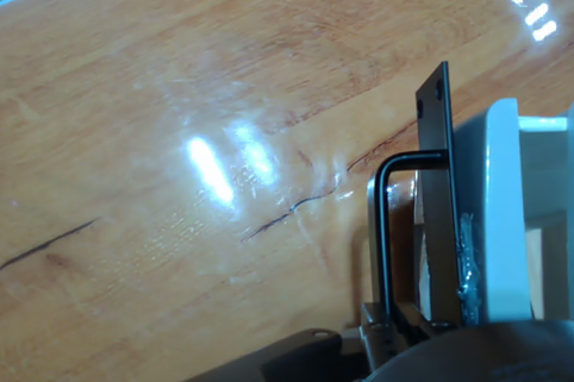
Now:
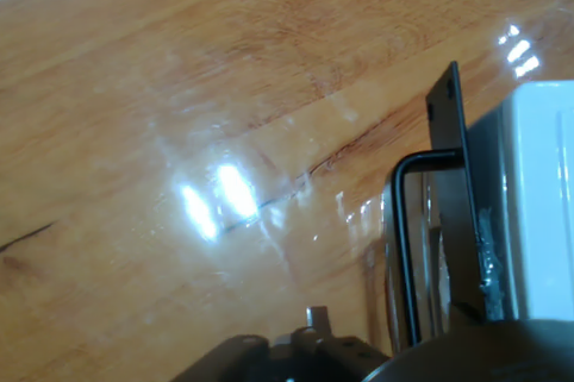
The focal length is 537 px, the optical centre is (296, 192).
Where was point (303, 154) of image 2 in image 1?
[340, 151]
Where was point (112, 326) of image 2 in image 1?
[154, 321]
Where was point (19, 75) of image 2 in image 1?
[57, 71]
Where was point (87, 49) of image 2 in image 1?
[124, 44]
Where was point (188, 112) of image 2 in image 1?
[226, 109]
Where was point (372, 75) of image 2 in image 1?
[410, 70]
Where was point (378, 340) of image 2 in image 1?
hidden
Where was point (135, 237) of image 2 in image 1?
[174, 234]
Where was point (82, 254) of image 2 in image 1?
[124, 250]
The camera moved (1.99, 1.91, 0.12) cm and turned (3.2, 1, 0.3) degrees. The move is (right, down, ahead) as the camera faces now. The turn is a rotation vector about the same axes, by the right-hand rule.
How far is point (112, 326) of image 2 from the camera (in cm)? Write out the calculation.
Same point in image 1: (154, 321)
Lens distortion: small
Without the rotation = (154, 321) rotated by (-3.2, -1, -0.3) degrees = (142, 355)
Disparity in x = 142 - 112 = 30 px
Pixels from centre = 142 - 296 = -154 px
Depth = (focal length * move right - pixels from centre * move ahead) / disparity = (537 * 1.99 - (-154) * 0.12) / 30 = (1068.63 - (-18.48)) / 30 = 1087.11 / 30 = 36.2 cm
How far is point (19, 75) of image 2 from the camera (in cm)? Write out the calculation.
Same point in image 1: (57, 71)
Lens distortion: small
Without the rotation = (57, 71) rotated by (-3.2, -1, -0.3) degrees = (48, 103)
Disparity in x = 48 - 19 = 29 px
Pixels from centre = 48 - 296 = -248 px
Depth = (focal length * move right - pixels from centre * move ahead) / disparity = (537 * 1.99 - (-248) * 0.12) / 29 = (1068.63 - (-29.76)) / 29 = 1098.39 / 29 = 37.9 cm
